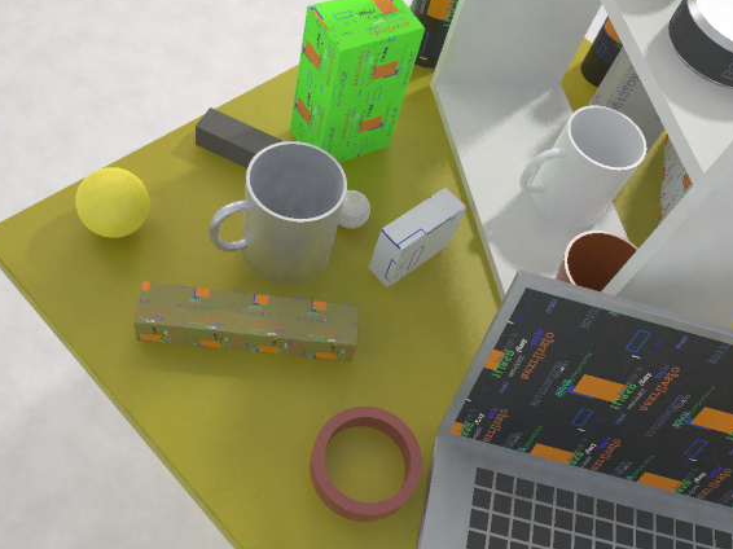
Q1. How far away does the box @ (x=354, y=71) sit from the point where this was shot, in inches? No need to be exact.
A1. 29

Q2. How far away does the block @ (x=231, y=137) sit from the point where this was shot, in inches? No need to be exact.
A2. 32

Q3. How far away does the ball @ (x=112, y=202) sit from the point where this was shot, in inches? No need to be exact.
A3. 28

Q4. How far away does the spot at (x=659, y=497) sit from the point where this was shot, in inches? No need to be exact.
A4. 28

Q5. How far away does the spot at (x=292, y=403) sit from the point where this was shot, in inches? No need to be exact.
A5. 28

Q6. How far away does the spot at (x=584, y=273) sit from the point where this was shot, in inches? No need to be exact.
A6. 32

